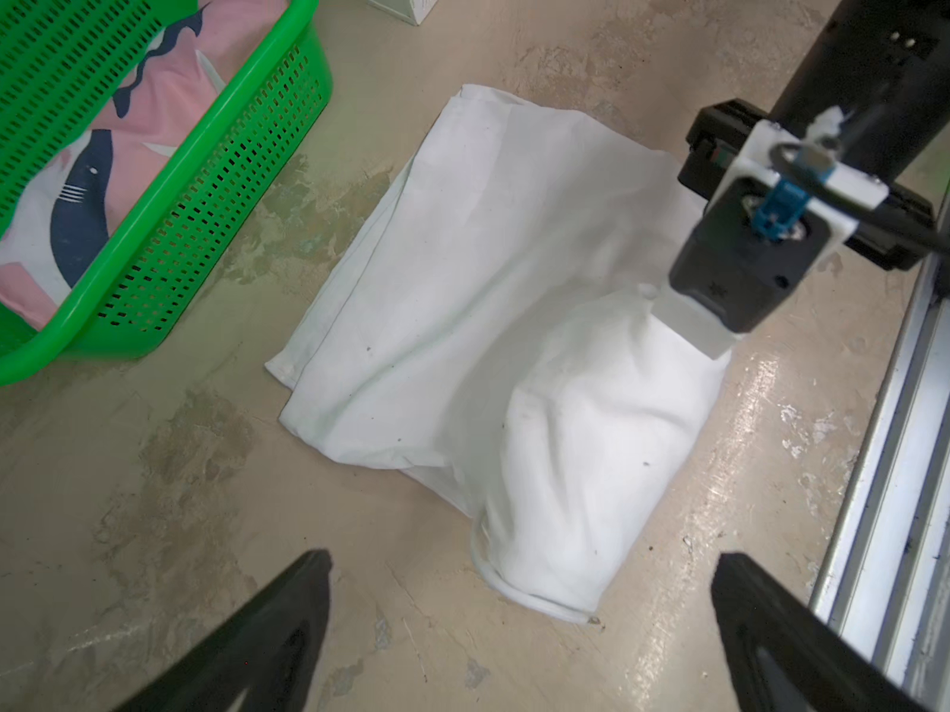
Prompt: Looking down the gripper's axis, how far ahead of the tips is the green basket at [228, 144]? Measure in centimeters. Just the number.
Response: 26.1

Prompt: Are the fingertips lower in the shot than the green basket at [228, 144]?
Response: yes

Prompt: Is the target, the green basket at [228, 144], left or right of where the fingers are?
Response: left

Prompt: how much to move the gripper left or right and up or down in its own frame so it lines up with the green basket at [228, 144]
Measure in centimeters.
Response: 22.3 left; 8.0 up

